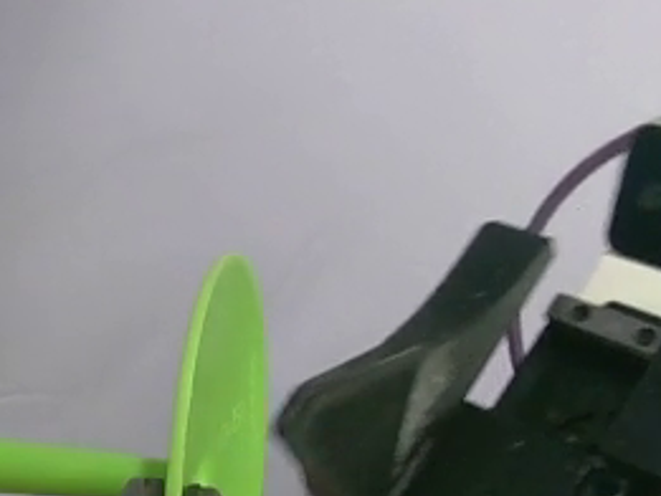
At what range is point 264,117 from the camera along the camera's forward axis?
76.3 centimetres

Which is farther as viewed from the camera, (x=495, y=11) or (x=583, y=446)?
(x=495, y=11)

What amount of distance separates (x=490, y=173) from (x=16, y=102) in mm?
363

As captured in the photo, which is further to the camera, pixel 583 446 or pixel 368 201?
pixel 368 201

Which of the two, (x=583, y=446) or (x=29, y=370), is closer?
(x=583, y=446)

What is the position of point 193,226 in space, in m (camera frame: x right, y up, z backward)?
(-0.107, 0.016, -0.776)

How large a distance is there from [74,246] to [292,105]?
0.201 meters

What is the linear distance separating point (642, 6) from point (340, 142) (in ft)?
0.768

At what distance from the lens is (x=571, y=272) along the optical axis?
0.813 m

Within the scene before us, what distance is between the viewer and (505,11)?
0.759 m

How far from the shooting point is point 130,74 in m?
0.750

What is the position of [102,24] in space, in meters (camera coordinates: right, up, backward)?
(-0.169, 0.164, -0.742)

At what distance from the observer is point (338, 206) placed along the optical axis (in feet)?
2.561

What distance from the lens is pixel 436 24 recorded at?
0.758 metres

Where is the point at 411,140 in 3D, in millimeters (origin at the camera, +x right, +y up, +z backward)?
(59, 79, -774)

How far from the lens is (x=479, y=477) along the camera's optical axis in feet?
0.898

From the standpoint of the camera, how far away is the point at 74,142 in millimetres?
758

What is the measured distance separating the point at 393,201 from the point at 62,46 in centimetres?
27.5

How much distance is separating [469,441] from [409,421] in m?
0.033

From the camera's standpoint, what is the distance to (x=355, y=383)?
0.748 ft

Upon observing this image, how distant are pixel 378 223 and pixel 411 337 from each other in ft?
1.750
